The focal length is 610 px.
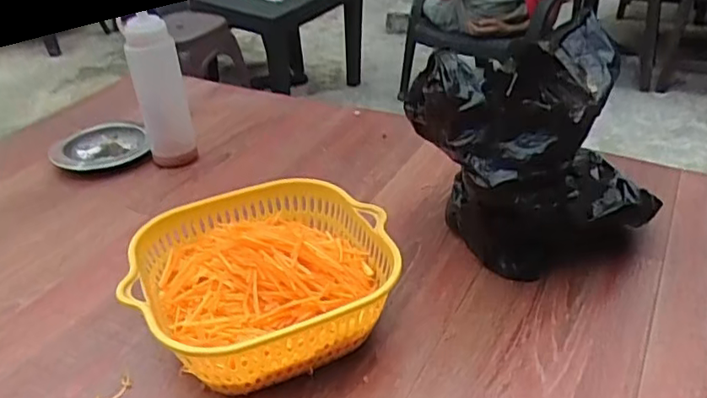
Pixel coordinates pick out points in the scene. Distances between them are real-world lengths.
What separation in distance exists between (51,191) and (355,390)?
0.43 metres

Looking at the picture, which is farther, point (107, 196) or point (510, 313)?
point (107, 196)

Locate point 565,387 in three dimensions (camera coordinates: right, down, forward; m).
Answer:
(0.137, 0.122, 0.395)

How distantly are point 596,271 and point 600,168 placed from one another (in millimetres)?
110

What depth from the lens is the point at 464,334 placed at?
0.44m

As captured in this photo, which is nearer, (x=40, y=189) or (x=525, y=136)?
(x=525, y=136)

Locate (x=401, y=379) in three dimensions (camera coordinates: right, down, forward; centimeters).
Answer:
(3.2, 12.1, 40.8)

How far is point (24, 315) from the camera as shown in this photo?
0.49 m

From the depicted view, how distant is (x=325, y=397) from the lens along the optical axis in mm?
396

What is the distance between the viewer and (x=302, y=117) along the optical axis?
79.8 centimetres

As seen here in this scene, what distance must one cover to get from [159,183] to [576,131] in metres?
0.44

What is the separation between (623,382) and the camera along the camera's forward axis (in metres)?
0.40

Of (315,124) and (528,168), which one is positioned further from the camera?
(315,124)

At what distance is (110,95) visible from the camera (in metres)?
0.89

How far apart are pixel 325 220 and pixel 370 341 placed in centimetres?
11.2

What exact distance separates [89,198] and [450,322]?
0.41 meters

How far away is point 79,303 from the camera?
0.50 m

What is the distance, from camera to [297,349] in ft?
1.24

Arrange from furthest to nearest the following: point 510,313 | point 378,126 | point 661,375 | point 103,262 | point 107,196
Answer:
point 378,126 → point 107,196 → point 103,262 → point 510,313 → point 661,375

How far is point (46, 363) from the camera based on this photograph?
1.449 ft

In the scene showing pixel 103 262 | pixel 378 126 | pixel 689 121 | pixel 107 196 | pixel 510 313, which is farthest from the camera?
pixel 689 121

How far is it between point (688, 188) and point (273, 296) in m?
0.41

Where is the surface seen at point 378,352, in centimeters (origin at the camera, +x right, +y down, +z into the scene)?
(1.7, 10.7, 42.6)
